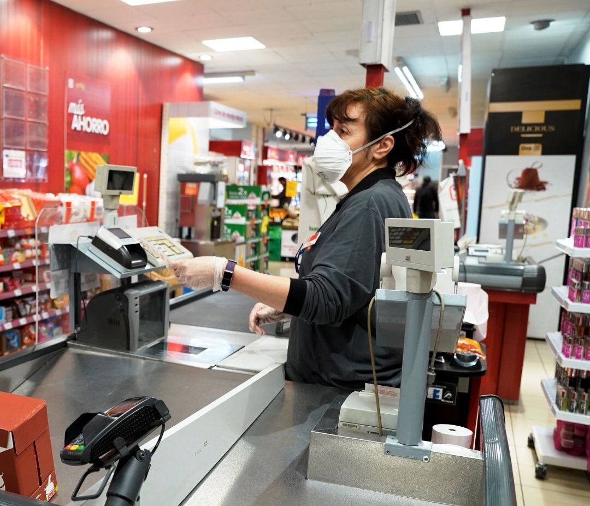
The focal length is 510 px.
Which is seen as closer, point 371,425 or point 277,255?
point 371,425

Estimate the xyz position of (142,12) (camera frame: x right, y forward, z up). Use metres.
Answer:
(-1.91, 6.45, 3.02)

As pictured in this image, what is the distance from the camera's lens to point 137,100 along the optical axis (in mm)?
7629

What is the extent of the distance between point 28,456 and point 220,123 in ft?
28.6

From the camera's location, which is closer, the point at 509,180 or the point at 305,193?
the point at 305,193

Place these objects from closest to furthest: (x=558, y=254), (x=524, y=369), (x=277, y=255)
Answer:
(x=524, y=369) → (x=558, y=254) → (x=277, y=255)

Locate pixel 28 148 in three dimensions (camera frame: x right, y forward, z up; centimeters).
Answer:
(-289, 557, 113)

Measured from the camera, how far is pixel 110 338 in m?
2.25

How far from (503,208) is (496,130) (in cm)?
107

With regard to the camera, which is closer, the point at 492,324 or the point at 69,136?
the point at 492,324

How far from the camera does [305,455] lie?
55.7 inches

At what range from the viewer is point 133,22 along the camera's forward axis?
688 centimetres

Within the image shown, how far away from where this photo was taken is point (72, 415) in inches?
64.5

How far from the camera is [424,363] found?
1.17 metres

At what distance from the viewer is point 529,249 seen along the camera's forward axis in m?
6.96

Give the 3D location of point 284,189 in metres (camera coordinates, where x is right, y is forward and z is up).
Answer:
(-0.27, 13.62, 1.67)

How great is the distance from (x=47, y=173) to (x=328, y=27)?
13.3 feet

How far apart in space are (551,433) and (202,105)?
21.4 feet

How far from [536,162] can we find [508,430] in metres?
4.15

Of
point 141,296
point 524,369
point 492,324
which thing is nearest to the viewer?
point 141,296

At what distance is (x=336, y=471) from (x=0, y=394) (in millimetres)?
814

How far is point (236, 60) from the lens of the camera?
9.01 m

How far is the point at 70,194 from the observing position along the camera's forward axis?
5.98 meters
